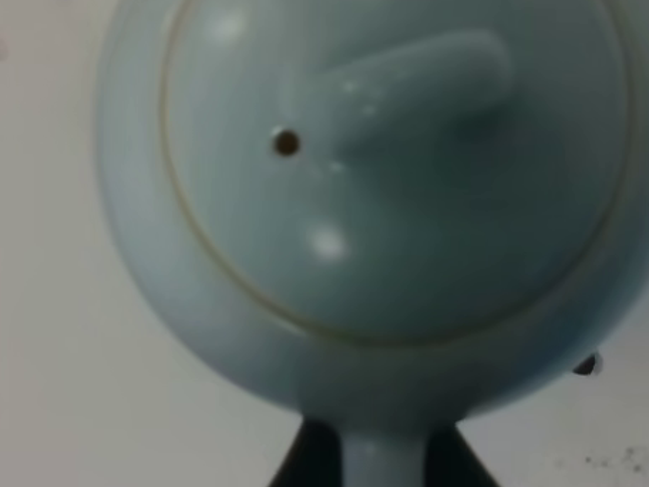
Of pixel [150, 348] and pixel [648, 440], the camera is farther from pixel [150, 348].
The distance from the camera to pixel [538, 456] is two hundred forty millimetres.
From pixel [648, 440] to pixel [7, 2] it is two hundred four millimetres.
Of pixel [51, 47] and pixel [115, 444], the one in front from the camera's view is pixel [51, 47].
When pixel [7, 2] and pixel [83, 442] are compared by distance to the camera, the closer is pixel [7, 2].
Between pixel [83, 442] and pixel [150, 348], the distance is seventy-two millimetres.
